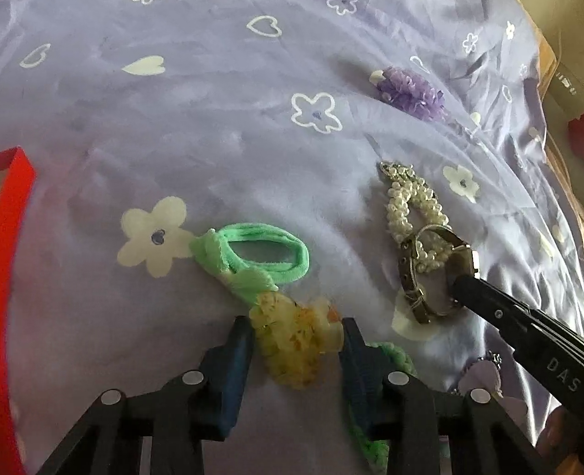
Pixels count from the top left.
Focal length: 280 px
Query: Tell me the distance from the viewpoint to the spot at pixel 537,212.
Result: Approximately 27.7 centimetres.
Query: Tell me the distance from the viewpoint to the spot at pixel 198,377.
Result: Approximately 7.5 centimetres.
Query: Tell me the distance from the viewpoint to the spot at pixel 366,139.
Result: Approximately 20.9 centimetres.
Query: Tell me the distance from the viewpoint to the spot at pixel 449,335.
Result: Approximately 15.0 centimetres.
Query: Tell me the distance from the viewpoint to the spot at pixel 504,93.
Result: Approximately 39.4 centimetres.
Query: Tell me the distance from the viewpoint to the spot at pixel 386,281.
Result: Approximately 15.5 centimetres.
